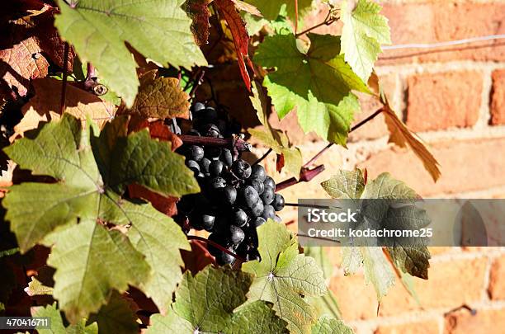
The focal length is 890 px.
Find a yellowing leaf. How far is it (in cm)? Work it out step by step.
Location: (311, 83)
Opposite edges: (271, 37), (350, 127)
Apparent size = sqrt((350 - 271)^2 + (127 - 37)^2) = 120 px
Physical size ≈ 12.0 cm
Depth = focal length * physical size / apparent size = 890 * 12.0 / 120 = 89.0 cm
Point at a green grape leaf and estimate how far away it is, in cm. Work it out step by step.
Location: (98, 209)
Opposite edges: (54, 122), (159, 308)
Apparent size = sqrt((159 - 54)^2 + (308 - 122)^2) = 214 px
Physical size ≈ 16.5 cm
Depth = focal length * physical size / apparent size = 890 * 16.5 / 214 = 68.6 cm
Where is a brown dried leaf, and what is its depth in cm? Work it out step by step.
Location: (52, 105)
Opposite edges: (21, 108), (111, 103)
Apparent size = sqrt((111 - 21)^2 + (108 - 103)^2) = 90 px
Physical size ≈ 7.9 cm
Depth = focal length * physical size / apparent size = 890 * 7.9 / 90 = 78.1 cm
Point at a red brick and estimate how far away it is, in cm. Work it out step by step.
Location: (429, 290)
Opposite edges: (340, 303), (483, 279)
Apparent size = sqrt((483 - 340)^2 + (303 - 279)^2) = 145 px
Physical size ≈ 19.7 cm
Depth = focal length * physical size / apparent size = 890 * 19.7 / 145 = 120.9 cm
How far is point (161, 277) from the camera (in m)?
0.682
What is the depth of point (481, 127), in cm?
120.4
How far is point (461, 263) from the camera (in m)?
1.223
